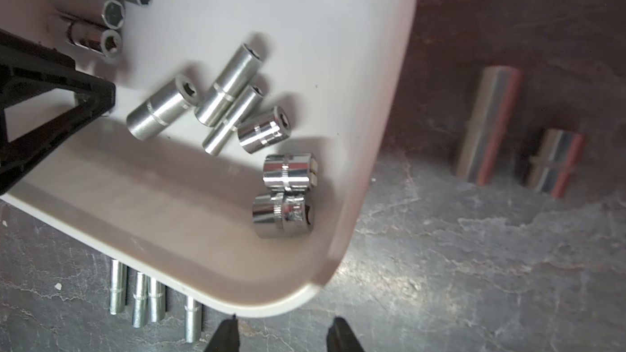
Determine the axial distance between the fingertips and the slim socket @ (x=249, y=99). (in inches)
approximately 4.2 inches
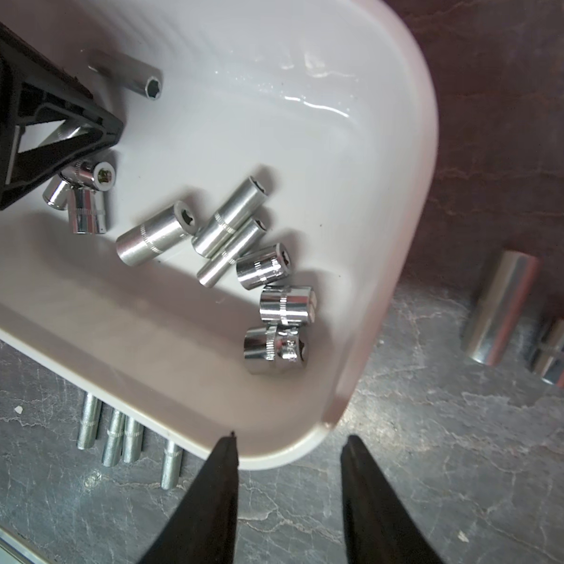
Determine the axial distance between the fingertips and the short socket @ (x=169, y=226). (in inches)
approximately 4.3 inches
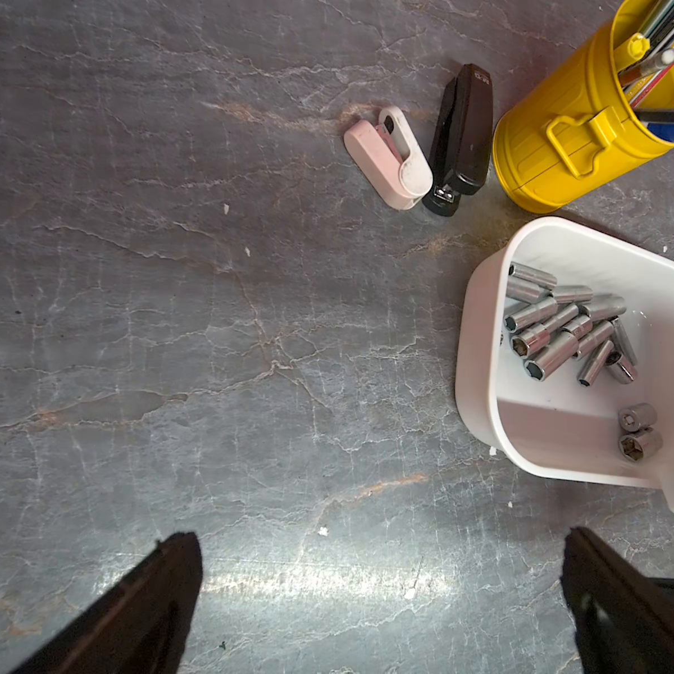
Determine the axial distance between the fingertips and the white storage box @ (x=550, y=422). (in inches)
approximately 7.6 inches
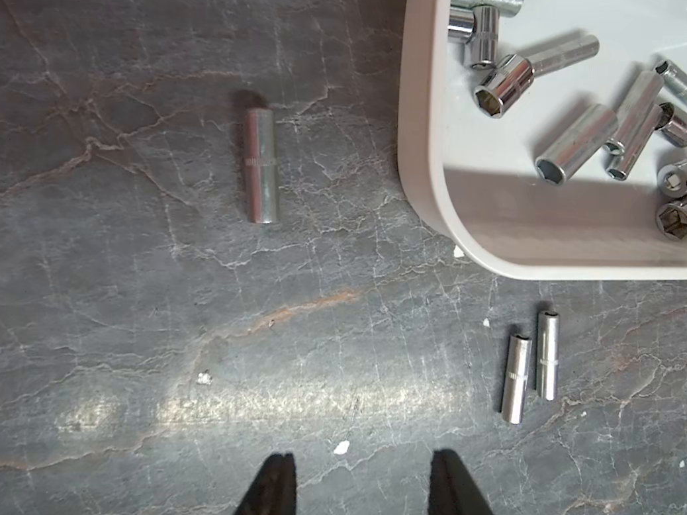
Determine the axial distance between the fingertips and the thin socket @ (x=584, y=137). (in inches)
approximately 6.9 inches
